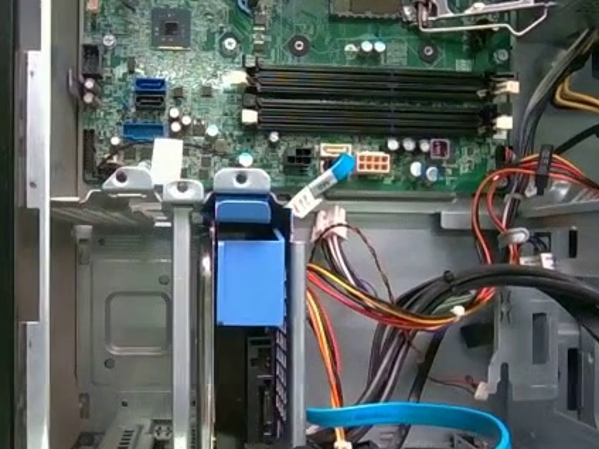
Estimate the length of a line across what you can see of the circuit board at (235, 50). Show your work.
True size ≈ 24.2 cm
Edges: (84, 50), (509, 50)
Apparent size = 509 - 84 = 425 px
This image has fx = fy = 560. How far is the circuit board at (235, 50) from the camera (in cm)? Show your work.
Distance = focal length · true size / apparent size = 560 · 24.2 / 425 = 31.9 cm
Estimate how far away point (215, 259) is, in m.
0.174
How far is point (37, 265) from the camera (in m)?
0.160
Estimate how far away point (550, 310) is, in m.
0.283
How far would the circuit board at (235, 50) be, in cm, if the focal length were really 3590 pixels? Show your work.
Distance = focal length · true size / apparent size = 3590 · 24.2 / 425 = 204.4 cm
